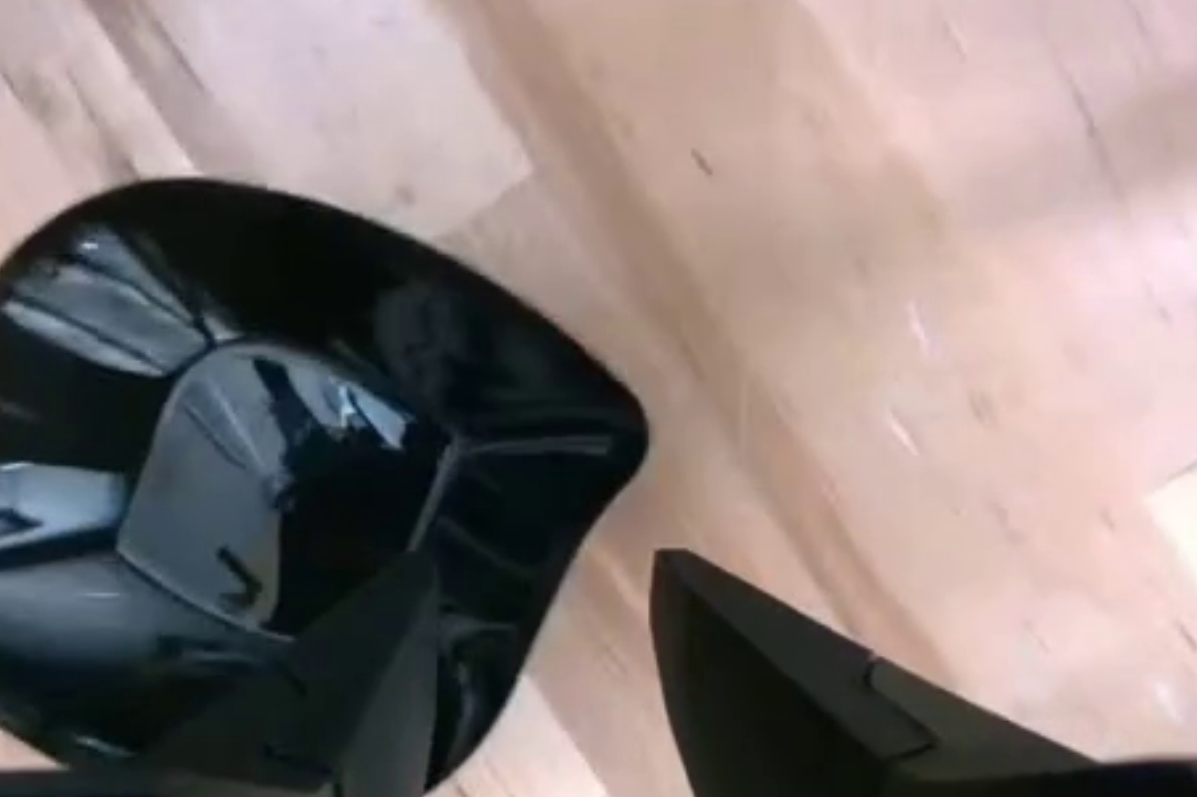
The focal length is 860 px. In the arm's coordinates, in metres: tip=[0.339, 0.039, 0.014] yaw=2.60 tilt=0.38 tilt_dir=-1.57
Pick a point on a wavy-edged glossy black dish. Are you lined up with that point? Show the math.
Wavy-edged glossy black dish: at (234, 499)
Where the gripper would land: (569, 557)
Offset right in the picture: about -0.046 m
Offset up in the picture: about 0.009 m
Picture right, in the arm's axes = (cos(yaw), sin(yaw)) = (cos(2.60), sin(2.60)) = (-0.857, 0.516)
Picture up, in the arm's axes = (-sin(yaw), cos(yaw)) = (-0.516, -0.857)
Move = offset right * picture right + offset up * picture up = -0.046 * (-0.857, 0.516) + 0.009 * (-0.516, -0.857) = (0.035, -0.031) m
Target = tip + move = (0.339, 0.039) + (0.035, -0.031) = (0.374, 0.008) m
Distance to move = sqrt(0.035^2 + (-0.031)^2) = 0.047 m
Lined up (within 0.02 m)? 0.047 >= 0.02, so no
